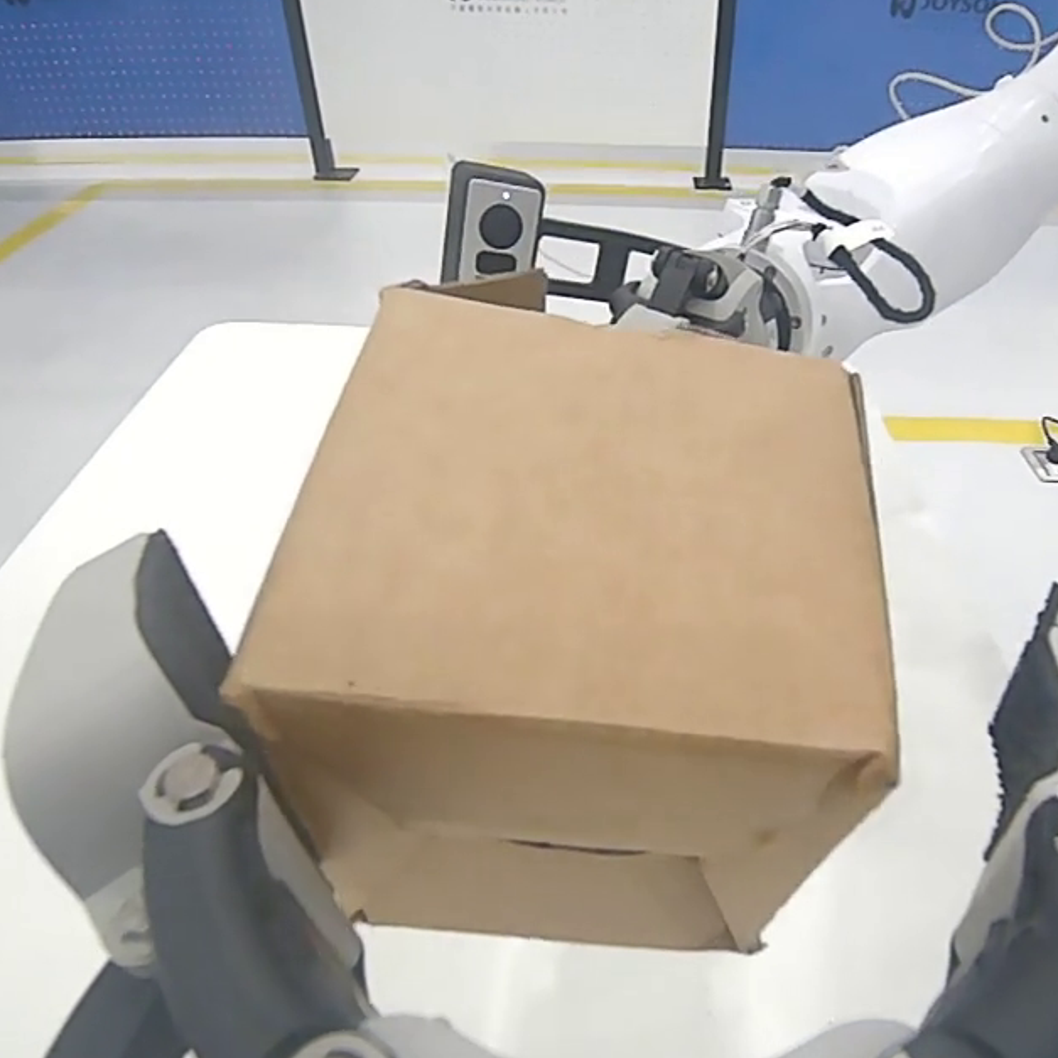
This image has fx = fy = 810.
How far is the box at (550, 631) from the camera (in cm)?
9.1
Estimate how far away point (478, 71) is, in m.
2.79
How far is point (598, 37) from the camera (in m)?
2.71
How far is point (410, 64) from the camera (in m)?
2.77
